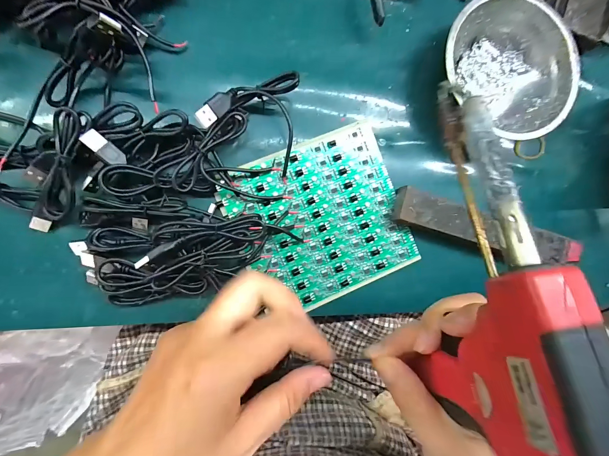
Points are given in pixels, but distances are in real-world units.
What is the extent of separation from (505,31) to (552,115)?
0.094m

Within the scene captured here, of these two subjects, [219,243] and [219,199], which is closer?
[219,243]

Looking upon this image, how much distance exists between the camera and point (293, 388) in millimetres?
157

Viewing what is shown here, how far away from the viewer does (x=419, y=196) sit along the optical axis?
25.4 cm

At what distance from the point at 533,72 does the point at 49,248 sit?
18.11 inches

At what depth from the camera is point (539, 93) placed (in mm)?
276

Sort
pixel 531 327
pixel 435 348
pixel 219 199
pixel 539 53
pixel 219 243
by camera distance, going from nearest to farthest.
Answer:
pixel 531 327 < pixel 435 348 < pixel 219 243 < pixel 219 199 < pixel 539 53

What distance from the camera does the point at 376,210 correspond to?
269mm

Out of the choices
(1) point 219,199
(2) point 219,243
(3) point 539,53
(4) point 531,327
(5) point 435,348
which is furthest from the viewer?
(3) point 539,53

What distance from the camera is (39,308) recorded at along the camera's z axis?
0.224m

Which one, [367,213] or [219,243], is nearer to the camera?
[219,243]

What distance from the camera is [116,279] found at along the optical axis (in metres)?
0.227

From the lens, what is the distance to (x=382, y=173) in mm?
269

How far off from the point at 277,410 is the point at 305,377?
22 mm

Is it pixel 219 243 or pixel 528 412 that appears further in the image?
pixel 219 243

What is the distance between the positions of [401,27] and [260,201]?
0.216 meters

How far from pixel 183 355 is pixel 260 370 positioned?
39 mm

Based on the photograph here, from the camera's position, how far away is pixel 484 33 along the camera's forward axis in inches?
10.82

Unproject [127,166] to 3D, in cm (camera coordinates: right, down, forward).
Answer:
(-13.3, -4.6, 21.4)

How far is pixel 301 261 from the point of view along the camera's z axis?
257 mm

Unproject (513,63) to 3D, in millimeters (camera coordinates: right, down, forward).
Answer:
(208, -164, 284)

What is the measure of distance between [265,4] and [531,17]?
0.241 metres

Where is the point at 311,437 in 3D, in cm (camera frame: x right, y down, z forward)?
(0.7, 19.4, 26.4)
